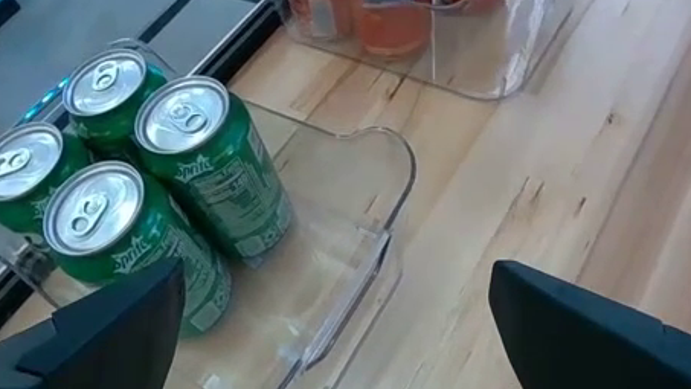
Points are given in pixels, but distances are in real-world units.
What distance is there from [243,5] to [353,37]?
1742 millimetres

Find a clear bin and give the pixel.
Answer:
(372, 170)

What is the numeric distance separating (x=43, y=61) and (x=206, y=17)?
75.0 centimetres

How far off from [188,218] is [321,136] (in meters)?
0.156

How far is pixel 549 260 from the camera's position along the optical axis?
32.2 centimetres

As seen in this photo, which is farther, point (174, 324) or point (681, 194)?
point (681, 194)

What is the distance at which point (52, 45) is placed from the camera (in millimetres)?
2058

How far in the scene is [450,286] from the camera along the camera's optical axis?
1.055 feet

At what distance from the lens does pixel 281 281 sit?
338mm

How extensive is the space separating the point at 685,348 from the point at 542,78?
363 millimetres

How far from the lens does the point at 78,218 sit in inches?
9.15

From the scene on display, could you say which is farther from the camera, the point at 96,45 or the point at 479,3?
the point at 96,45

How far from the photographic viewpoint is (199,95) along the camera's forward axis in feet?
0.882

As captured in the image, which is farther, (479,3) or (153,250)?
(479,3)

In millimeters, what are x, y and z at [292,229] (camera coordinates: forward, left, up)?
(359, 40, -26)

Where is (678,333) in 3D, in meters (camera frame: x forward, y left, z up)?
(0.077, -0.048, -0.020)

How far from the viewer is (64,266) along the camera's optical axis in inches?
9.05

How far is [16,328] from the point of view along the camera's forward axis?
0.344m
